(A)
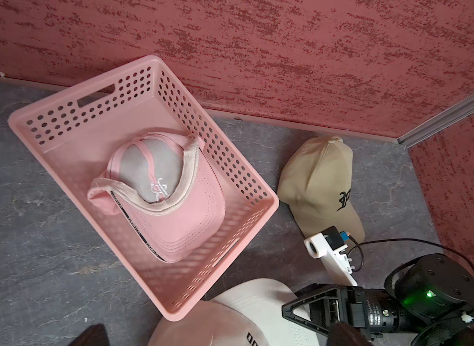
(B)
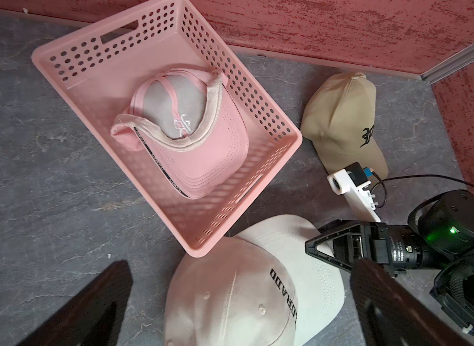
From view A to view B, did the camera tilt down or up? down
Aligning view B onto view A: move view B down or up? down
